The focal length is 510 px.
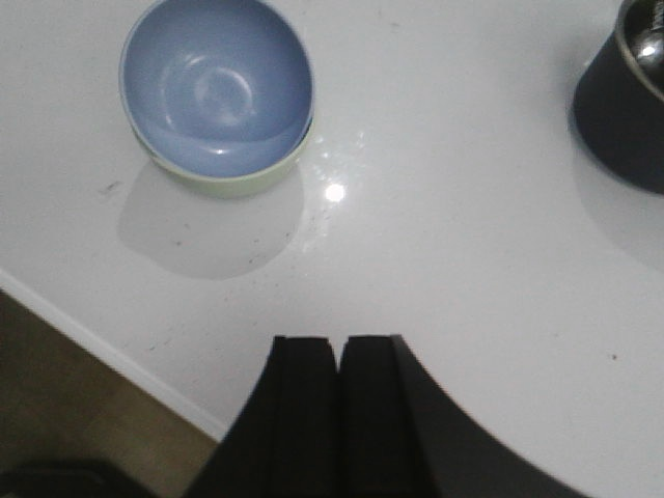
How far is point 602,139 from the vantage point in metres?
0.44

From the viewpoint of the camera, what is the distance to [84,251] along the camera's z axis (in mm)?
380

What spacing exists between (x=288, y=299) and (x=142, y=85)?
0.615ft

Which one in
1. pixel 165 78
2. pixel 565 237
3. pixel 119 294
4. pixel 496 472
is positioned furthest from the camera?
pixel 565 237

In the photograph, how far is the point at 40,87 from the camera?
44.4cm

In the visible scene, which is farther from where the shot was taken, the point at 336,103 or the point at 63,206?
the point at 336,103

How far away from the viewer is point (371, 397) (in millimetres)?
92

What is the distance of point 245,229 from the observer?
0.40 meters

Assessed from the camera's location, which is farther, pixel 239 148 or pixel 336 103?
pixel 336 103

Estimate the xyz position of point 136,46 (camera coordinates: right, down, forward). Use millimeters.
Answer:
(-132, -131, 355)

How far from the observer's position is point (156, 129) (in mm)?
382

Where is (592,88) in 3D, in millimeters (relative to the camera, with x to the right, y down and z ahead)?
(228, -128, 444)

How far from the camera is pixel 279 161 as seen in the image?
0.36 metres

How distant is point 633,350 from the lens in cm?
37.8

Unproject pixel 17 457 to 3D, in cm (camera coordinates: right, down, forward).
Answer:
(-58.8, 41.5, 97.1)

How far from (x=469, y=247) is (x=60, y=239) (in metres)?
0.31

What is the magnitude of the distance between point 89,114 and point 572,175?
1.367 ft

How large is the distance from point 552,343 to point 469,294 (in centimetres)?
6.7

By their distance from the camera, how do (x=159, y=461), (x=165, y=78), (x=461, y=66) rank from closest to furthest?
(x=165, y=78)
(x=461, y=66)
(x=159, y=461)

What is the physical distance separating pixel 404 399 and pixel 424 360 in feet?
0.93

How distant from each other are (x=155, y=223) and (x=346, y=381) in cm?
33.0

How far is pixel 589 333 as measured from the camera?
38.1 cm

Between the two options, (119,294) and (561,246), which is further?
(561,246)
